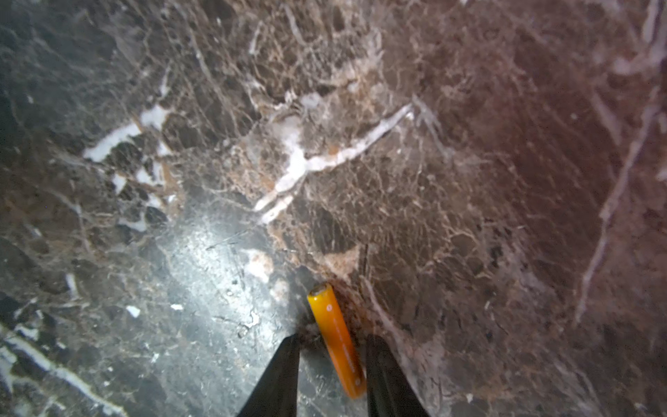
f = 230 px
<question>How far is the surface at x=112, y=142 away from the surface at x=412, y=315 in centimetres?</question>
<answer>Measured point to point, the surface at x=112, y=142 and the surface at x=412, y=315 are 13.9 cm apart.</answer>
<question>please estimate depth for the surface at x=112, y=142
I need it in centimetres.</question>
<answer>The image puts the surface at x=112, y=142 at a depth of 9.4 cm.</answer>
<question>How far away from the viewer does the surface at x=451, y=211 sit in centimetres?</question>
<answer>Measured from the camera, the surface at x=451, y=211 is 9.2 cm away.</answer>
<question>Work out how far the surface at x=318, y=280 is from the camera's viewpoint. I need it in centimetres.</question>
<answer>Looking through the camera, the surface at x=318, y=280 is about 9.8 cm away.</answer>
